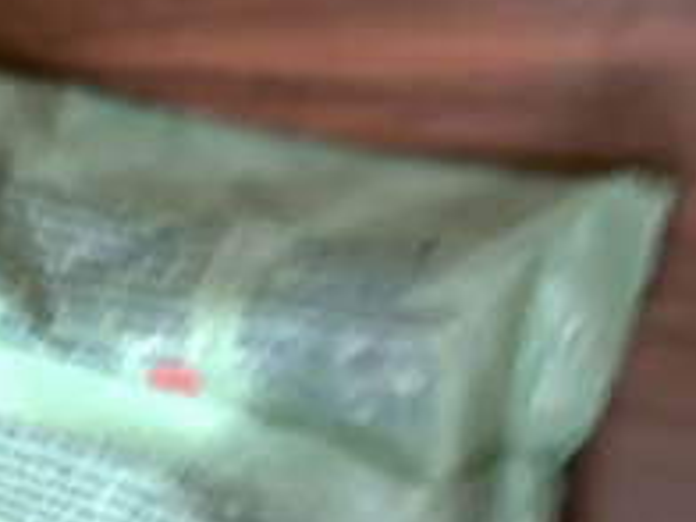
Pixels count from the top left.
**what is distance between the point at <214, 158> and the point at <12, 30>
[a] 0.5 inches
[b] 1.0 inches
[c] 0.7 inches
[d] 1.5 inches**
[d]

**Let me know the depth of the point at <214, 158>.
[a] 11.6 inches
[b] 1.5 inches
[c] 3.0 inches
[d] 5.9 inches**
[d]

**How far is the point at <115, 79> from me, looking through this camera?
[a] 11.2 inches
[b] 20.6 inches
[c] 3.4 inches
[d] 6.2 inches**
[d]

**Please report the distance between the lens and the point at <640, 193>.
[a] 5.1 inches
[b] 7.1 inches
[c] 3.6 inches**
[a]

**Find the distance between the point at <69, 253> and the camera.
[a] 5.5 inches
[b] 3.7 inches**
[a]

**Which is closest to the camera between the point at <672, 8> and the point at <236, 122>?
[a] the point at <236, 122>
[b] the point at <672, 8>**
[b]

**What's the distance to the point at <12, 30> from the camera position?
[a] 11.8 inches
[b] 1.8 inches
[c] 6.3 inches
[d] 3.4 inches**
[c]

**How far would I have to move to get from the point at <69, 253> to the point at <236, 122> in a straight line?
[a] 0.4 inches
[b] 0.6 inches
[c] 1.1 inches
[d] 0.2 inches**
[c]

